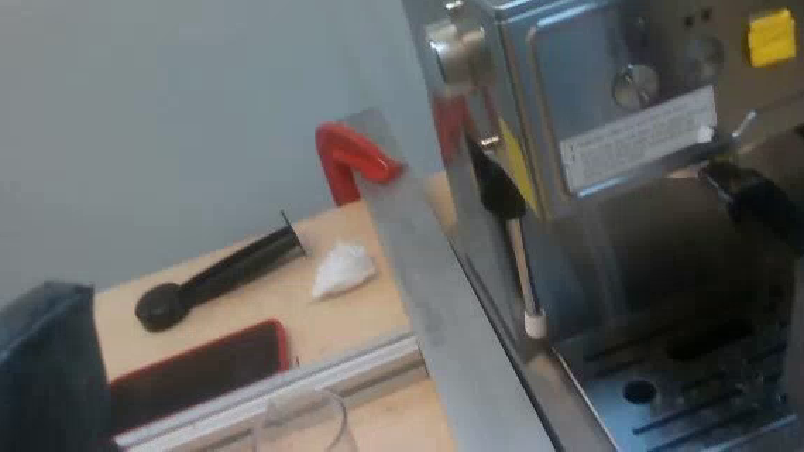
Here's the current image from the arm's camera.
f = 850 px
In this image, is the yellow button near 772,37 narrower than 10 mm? No.
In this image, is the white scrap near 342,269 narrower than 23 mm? No.
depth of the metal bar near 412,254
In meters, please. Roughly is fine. Approximately 0.67 m.
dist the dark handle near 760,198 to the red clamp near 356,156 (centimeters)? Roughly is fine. Approximately 47 cm.
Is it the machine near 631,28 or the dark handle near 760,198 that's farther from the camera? The dark handle.
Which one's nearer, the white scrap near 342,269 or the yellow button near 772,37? The yellow button.
